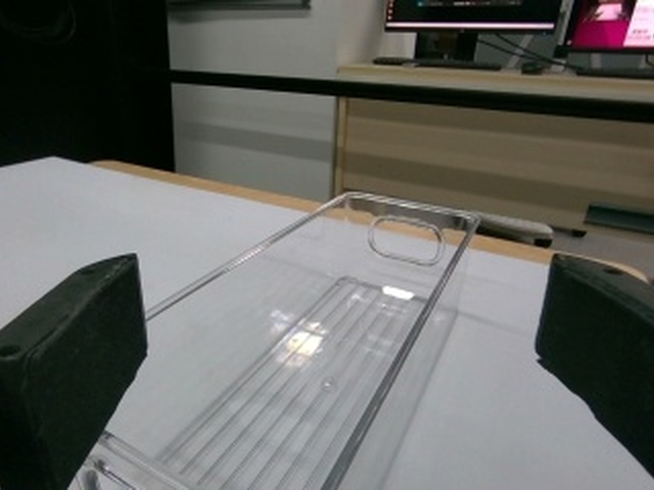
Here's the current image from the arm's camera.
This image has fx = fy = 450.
The point at (283, 39) is at a depth of 1.5 metres.
The image puts the point at (137, 248) at a depth of 0.4 metres.
Comparing the point at (113, 231) with the point at (64, 66), the object at greater depth is the point at (64, 66).
The z-distance from the camera to the point at (133, 137) is 1.5 metres.
Of the point at (291, 82) and the point at (469, 421), the one in front from the camera's view is the point at (469, 421).
The distance separating the point at (64, 66) and the point at (469, 421) is roughly 1.6 metres.
